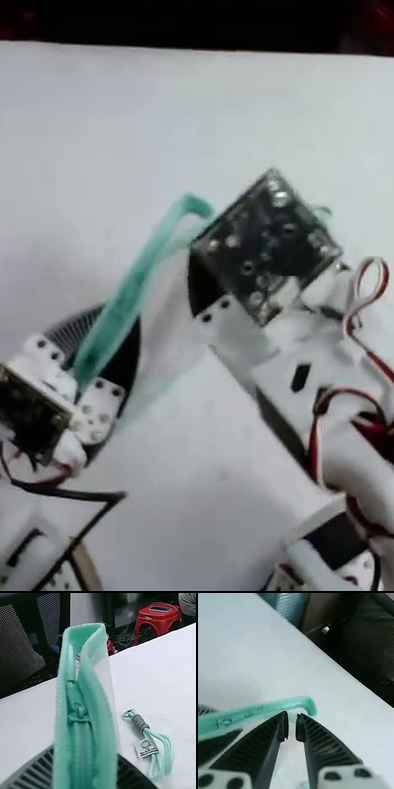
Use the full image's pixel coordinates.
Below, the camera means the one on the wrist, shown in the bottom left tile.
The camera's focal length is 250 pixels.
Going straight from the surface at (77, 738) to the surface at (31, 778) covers 2 centimeters.
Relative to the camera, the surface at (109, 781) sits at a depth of 9 centimeters.
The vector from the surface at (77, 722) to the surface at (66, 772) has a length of 2 centimeters.
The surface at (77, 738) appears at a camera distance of 10 centimeters.
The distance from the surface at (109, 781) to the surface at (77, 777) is 1 centimeter.
